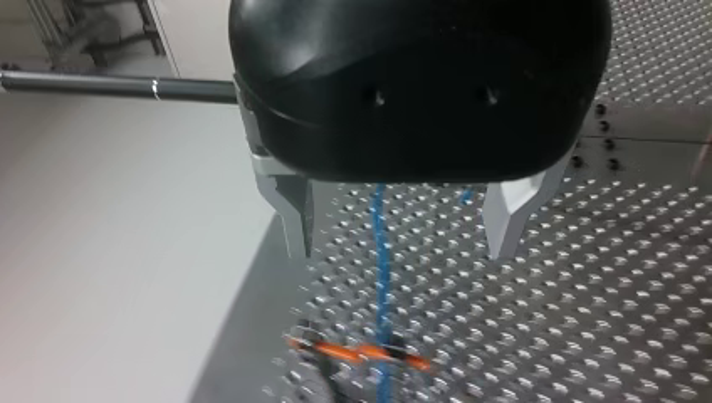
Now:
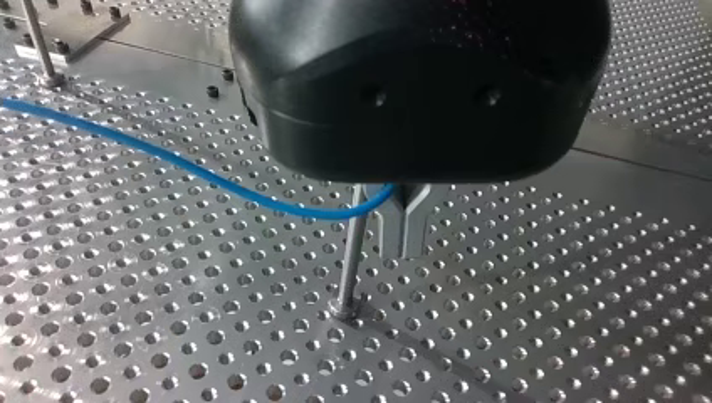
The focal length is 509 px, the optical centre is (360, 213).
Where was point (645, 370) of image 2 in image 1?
out of view
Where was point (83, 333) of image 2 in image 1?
out of view
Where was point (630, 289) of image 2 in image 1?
out of view
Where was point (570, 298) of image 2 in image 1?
out of view
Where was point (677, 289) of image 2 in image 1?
out of view
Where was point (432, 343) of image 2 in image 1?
out of view
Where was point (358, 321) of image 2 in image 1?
out of view
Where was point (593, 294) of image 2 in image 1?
out of view
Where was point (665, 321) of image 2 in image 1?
out of view
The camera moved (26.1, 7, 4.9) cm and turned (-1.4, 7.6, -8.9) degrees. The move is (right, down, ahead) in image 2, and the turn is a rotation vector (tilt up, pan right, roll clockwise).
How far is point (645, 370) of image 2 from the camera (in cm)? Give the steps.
Same point in image 1: out of view, so can't triangulate
Depth by eye ≈ 28.7 cm
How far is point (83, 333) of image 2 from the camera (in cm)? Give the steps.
Same point in image 1: out of view, so can't triangulate
Depth by eye ≈ 26.1 cm
